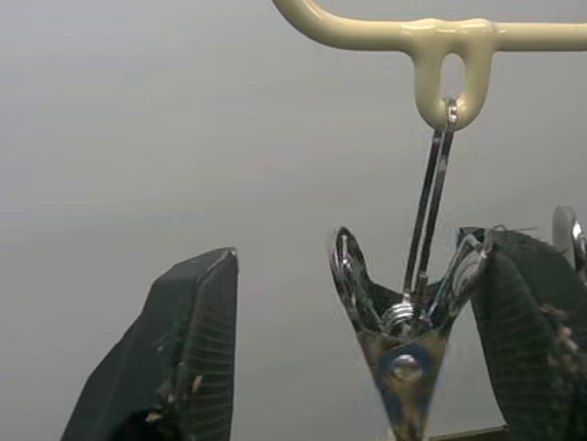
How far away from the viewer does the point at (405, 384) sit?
10.4 cm
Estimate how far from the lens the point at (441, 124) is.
11.6 cm
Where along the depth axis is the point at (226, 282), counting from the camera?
9.6 cm
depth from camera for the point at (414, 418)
10.8 cm
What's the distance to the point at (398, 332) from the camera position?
10.1 cm
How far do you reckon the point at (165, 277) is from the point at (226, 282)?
1.4 cm
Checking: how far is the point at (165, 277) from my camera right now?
8.4 cm
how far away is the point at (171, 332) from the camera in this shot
7.3 cm
